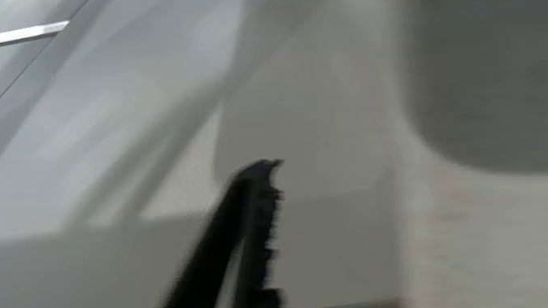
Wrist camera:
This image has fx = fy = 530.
- Identify whichever of the spot at pixel (90, 82) and the spot at pixel (180, 145) lies farther from the camera.
= spot at pixel (90, 82)
- Distance, the spot at pixel (222, 103) to the spot at pixel (90, 82), in cm? Digits only.
= 11.6
- Say how far the spot at pixel (227, 115) is from the spot at pixel (180, 145). Use cm. Digits only.
= 3.2
- How far from the camera would you say the spot at pixel (222, 103) is, in cm? Digits only.
= 29.9
- which is nearer, the spot at pixel (75, 157) or the spot at pixel (4, 300)
= spot at pixel (4, 300)
- Report the depth value at the spot at pixel (227, 115). Use cm. Digits only.
= 28.7
- I want to know how far the spot at pixel (358, 248) is from the camera. Use cm. Digits only.
= 18.5
